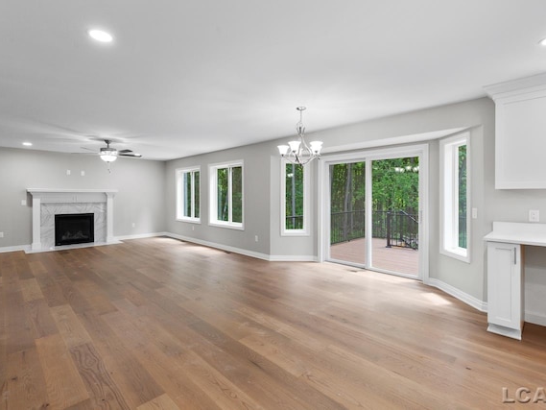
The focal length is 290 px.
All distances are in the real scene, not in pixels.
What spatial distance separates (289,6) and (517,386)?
9.74 feet

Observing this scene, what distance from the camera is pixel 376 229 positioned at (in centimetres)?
525

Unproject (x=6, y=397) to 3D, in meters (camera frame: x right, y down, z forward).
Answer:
(-1.76, 1.27, 1.88)

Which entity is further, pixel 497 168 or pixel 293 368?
pixel 497 168

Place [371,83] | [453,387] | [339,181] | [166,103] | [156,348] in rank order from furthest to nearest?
[339,181] > [166,103] > [371,83] > [156,348] > [453,387]

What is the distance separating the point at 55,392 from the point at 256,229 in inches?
182

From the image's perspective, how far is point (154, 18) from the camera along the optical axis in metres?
1.90

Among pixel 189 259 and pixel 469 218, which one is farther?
pixel 189 259

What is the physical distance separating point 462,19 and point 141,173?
28.7 feet

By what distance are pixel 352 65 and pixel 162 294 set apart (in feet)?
11.5

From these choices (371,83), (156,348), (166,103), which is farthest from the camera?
(166,103)

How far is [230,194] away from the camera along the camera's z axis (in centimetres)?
733

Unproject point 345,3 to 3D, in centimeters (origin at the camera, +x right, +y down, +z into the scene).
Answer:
(44, -122, 179)

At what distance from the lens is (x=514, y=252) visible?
279cm

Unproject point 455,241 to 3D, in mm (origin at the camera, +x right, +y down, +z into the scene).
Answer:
(2558, 513, 4235)

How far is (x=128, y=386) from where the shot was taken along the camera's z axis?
2012 mm

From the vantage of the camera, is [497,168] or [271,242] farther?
[271,242]

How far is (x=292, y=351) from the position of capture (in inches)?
98.6

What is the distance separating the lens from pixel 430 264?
14.7ft

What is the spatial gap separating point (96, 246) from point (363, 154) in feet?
22.3

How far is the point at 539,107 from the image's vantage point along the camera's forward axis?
116 inches

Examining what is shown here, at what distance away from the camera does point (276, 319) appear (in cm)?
316

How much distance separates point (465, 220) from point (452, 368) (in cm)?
224
